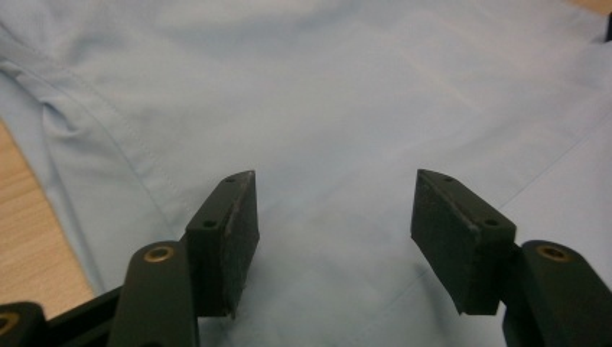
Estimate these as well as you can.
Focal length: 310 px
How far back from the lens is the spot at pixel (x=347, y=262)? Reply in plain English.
The range from the camera to the spot at pixel (x=347, y=262) is 12.5 centimetres.
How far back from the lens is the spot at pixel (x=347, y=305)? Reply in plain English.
The range from the camera to the spot at pixel (x=347, y=305) is 11.7 centimetres.
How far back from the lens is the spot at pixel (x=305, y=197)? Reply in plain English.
The range from the camera to the spot at pixel (x=305, y=197) is 13.7 centimetres.
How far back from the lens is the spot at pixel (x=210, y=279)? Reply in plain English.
The range from the camera to the spot at pixel (x=210, y=279) is 6.8 centimetres.
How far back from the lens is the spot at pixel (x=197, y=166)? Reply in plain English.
The range from the camera to the spot at pixel (x=197, y=166) is 13.0 centimetres.
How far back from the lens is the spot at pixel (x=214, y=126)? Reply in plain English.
The range from the camera to the spot at pixel (x=214, y=126) is 14.6 centimetres.
